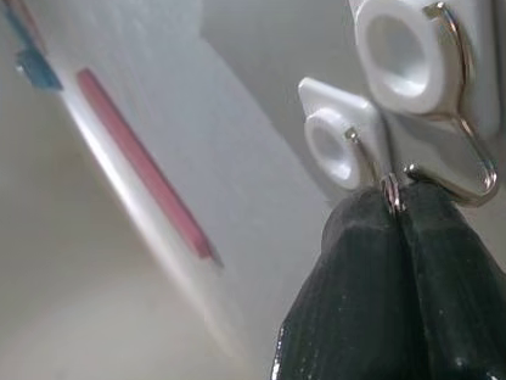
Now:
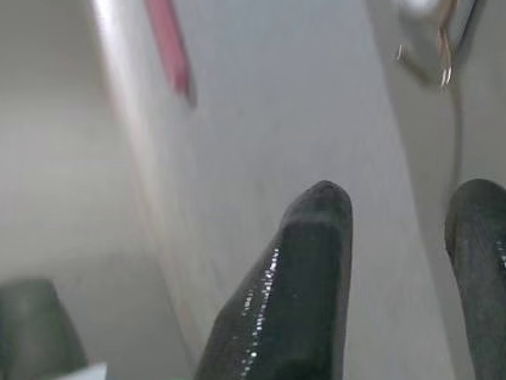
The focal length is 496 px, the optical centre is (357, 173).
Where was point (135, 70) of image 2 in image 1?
[165, 239]
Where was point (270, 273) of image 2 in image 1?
on the gripper
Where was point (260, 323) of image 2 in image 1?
on the gripper
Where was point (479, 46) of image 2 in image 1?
hidden
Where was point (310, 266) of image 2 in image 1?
on the gripper
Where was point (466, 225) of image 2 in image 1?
on the gripper
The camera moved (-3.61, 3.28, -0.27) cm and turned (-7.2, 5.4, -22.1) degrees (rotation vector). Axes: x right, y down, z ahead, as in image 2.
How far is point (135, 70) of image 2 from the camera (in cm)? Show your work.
Same point in image 1: (165, 239)
Lens distortion: small
Corrected for the turn = (165, 239) rotated by (7.2, -5.4, 22.1) degrees = (111, 90)
Shift in x = 111 - 135 = -24 px
Pixels from centre = 111 - 357 = -246 px
Depth = (focal length * move right - pixels from centre * move ahead) / shift = (496 * (-3.61) - (-246) * (-0.27)) / (-24) = (-1790.56 - 66.42) / (-24) = -1856.98 / (-24) = 77.4 cm
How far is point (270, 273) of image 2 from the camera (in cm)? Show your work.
Same point in image 1: it moves with the camera, so can't triangulate
Depth by eye: about 6.7 cm
